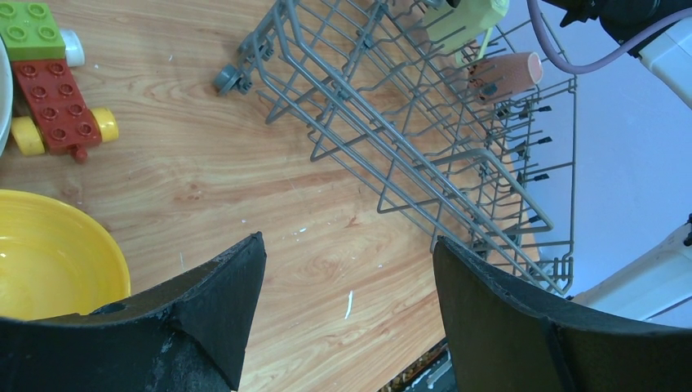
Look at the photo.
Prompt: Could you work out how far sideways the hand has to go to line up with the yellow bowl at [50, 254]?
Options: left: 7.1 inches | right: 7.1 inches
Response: left: 7.1 inches

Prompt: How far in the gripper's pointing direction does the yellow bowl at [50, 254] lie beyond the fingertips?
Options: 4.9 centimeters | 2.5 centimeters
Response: 2.5 centimeters

